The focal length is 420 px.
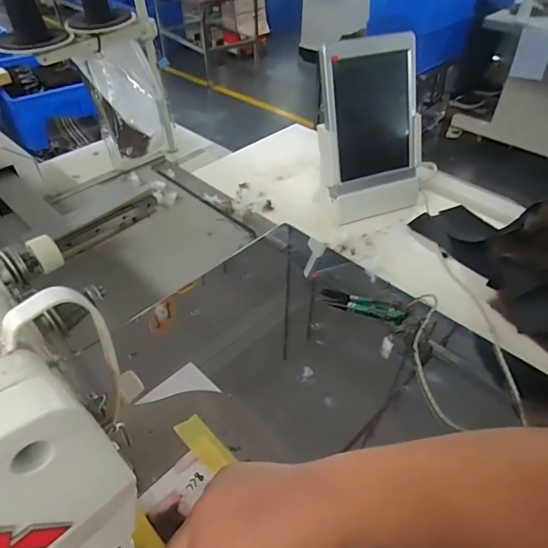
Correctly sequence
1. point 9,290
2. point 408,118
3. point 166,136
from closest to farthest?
point 9,290
point 408,118
point 166,136

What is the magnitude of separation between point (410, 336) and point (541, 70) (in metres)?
2.186

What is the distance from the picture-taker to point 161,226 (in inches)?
25.76

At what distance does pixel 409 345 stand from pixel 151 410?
0.287m

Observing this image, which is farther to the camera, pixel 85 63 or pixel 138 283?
pixel 85 63

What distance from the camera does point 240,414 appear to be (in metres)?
0.422

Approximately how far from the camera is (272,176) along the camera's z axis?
0.782 m

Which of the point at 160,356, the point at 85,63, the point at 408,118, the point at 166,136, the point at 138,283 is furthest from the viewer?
the point at 166,136

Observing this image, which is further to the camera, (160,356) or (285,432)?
(160,356)

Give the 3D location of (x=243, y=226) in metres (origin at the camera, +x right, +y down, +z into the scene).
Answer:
(-0.047, -0.074, 0.649)

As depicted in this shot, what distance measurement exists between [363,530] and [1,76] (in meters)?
1.775

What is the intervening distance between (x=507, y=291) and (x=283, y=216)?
33.8 centimetres

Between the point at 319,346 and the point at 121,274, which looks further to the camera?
the point at 121,274

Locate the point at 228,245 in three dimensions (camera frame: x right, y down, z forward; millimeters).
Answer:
(-68, -42, 624)

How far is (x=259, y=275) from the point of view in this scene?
0.564 m

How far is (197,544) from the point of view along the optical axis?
27.1 cm

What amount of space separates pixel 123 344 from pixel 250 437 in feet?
0.588

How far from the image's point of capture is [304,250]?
1.938 feet

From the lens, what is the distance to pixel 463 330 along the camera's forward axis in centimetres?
50.1

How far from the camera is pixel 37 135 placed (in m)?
1.529

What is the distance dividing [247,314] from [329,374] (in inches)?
4.98

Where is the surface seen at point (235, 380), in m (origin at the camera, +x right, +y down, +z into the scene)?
(-0.041, 0.114, 0.452)

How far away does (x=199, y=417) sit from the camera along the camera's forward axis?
1.371 ft
